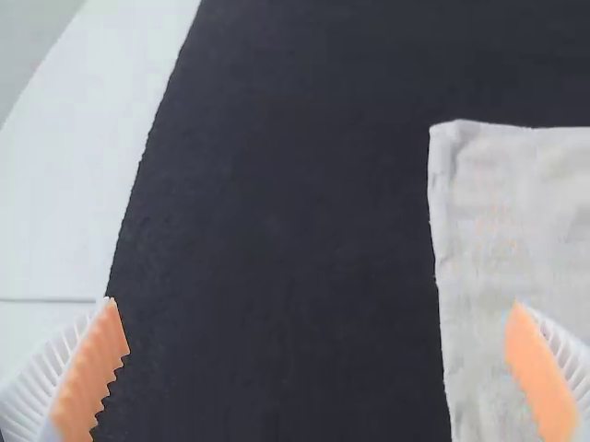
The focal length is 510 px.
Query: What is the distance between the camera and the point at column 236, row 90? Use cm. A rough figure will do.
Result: Roughly 48 cm.
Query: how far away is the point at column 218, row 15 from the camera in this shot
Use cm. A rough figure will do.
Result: Roughly 59 cm.
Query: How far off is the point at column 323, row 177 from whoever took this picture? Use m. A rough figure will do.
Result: Roughly 0.39 m.
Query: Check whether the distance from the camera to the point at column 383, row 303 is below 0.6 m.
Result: Yes.
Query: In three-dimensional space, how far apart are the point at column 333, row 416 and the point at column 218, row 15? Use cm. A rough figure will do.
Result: Roughly 51 cm.
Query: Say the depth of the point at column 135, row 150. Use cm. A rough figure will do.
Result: Roughly 45 cm.
